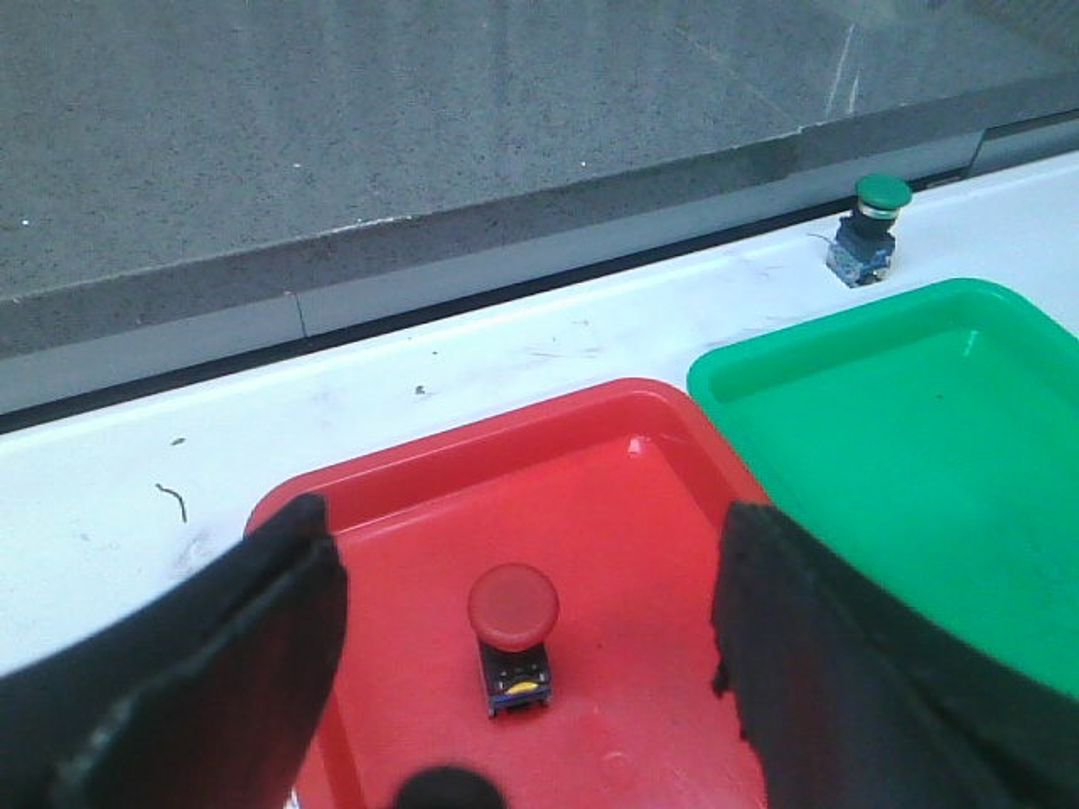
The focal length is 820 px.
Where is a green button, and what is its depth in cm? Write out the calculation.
Location: (882, 192)
Opposite edges: (857, 192), (911, 192)
Apparent size = 911 - 857 = 54 px
Actual size: about 3.8 cm
Depth = focal length * actual size / apparent size = 820 * 3.8 / 54 = 57.7 cm
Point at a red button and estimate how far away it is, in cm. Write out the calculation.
Location: (511, 599)
Opposite edges: (470, 621), (555, 593)
Apparent size = sqrt((555 - 470)^2 + (621 - 593)^2) = 89 px
Actual size: about 3.7 cm
Depth = focal length * actual size / apparent size = 820 * 3.7 / 89 = 34.1 cm
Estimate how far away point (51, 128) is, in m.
0.569
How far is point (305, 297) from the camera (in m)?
0.536
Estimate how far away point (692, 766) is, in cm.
37.2
